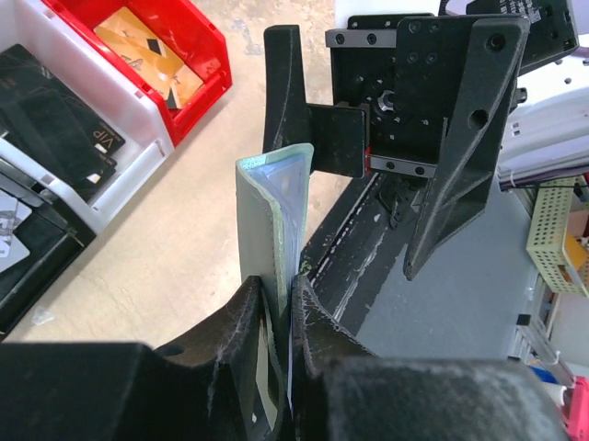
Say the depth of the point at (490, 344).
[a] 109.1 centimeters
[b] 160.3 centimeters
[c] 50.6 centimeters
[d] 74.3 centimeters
d
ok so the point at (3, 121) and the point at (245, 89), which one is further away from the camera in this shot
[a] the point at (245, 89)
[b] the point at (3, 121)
a
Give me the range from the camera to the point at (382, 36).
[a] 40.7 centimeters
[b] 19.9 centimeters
b
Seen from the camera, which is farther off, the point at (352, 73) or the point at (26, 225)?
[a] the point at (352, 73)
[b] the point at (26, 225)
b
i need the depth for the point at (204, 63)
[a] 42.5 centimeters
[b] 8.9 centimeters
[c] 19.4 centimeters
a
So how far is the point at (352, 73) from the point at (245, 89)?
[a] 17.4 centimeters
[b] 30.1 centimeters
b
